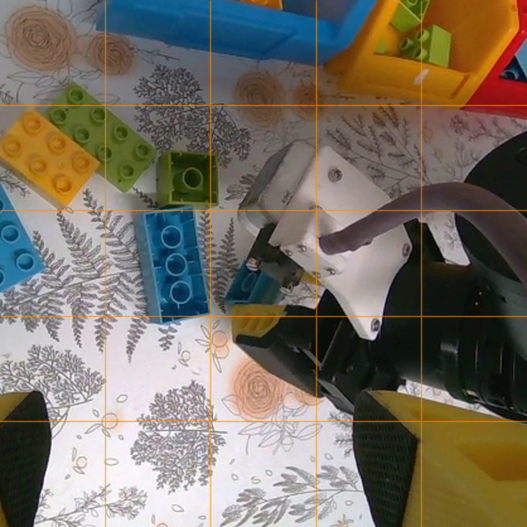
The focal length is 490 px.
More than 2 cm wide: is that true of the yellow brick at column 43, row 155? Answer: Yes
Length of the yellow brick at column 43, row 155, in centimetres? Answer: 4.8 cm
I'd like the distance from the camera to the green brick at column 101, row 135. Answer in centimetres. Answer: 28.4 cm
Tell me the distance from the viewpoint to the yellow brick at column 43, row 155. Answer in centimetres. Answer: 26.0 cm
